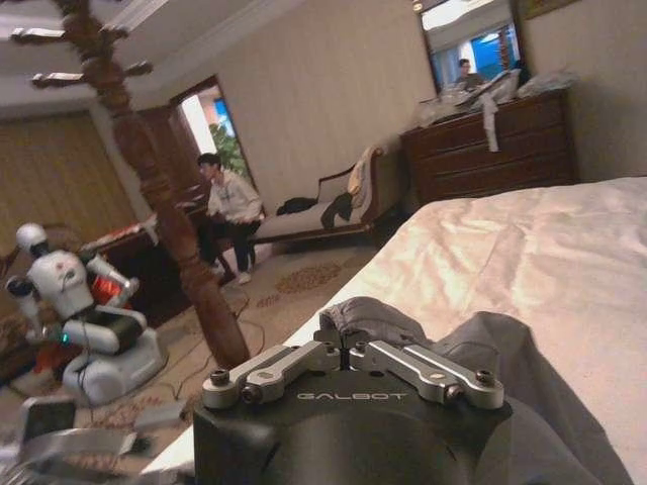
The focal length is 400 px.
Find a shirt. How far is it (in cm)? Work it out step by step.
Pixel: (235, 199)
Endpoints: (230, 220), (241, 177)
Size in the image = √((241 - 230)² + (220 - 177)²) = 44 px
True size ≈ 44.3 cm
Depth = focal length × true size / size in the image = 400 × 44.3 / 44 = 402.7 cm
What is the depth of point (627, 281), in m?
0.785
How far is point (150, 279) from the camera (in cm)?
341.0
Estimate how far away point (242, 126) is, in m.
4.701
